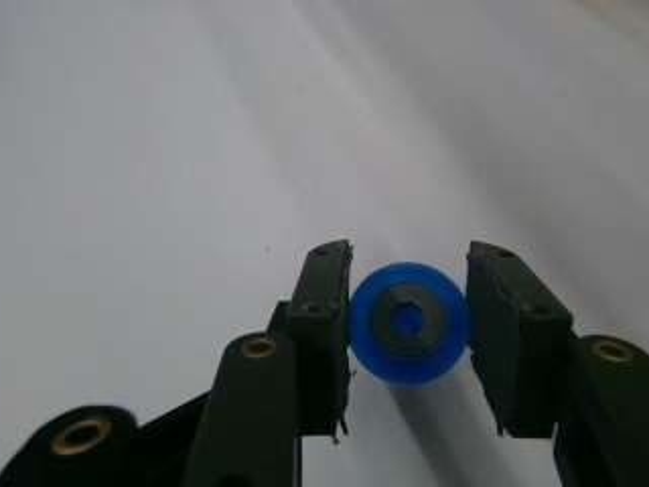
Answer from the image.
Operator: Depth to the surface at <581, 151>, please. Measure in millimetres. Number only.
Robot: 146
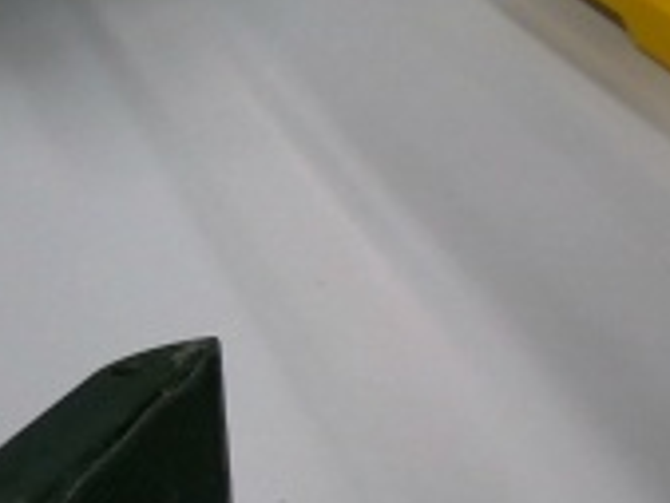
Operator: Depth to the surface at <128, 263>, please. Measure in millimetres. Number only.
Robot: 292
